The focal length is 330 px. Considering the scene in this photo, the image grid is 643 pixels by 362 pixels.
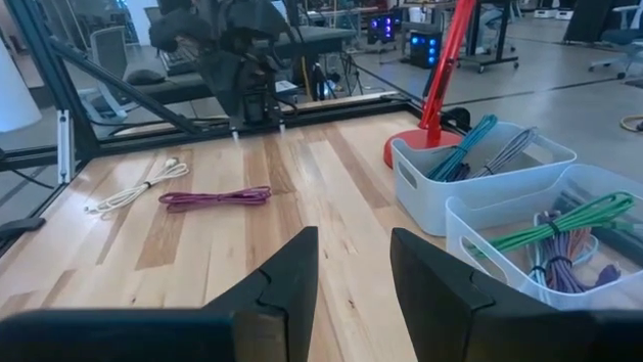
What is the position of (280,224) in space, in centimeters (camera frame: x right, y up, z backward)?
(-5.5, -5.9, -45.3)

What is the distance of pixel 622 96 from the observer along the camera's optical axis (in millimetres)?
3359

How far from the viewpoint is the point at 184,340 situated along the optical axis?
37 millimetres

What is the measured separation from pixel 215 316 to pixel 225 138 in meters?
0.751

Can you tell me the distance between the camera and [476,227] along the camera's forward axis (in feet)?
1.275

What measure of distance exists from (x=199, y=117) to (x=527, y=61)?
540.8 centimetres

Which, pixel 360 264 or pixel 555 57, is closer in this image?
pixel 360 264

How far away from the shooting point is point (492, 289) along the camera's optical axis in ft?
0.215

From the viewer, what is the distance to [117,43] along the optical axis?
2578 mm

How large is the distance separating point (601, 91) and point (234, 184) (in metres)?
4.451

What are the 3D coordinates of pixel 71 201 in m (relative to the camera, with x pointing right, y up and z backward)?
(-0.412, -0.035, -0.548)

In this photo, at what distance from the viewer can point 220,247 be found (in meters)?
0.419

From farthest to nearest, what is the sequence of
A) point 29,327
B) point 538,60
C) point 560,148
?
point 538,60
point 560,148
point 29,327

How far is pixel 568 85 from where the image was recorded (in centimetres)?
381.8

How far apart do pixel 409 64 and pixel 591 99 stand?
7.957 ft

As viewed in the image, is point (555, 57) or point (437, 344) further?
point (555, 57)

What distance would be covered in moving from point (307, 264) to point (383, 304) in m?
0.271

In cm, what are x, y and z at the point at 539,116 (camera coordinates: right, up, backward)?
(201.9, 60.2, -308.3)

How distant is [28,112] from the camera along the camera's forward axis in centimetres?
328.5

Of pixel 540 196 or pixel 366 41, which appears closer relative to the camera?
pixel 540 196

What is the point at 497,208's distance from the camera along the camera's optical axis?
1.249 ft

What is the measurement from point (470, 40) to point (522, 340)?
19.065ft

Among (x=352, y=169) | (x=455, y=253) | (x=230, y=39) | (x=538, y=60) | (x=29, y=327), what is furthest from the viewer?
(x=538, y=60)
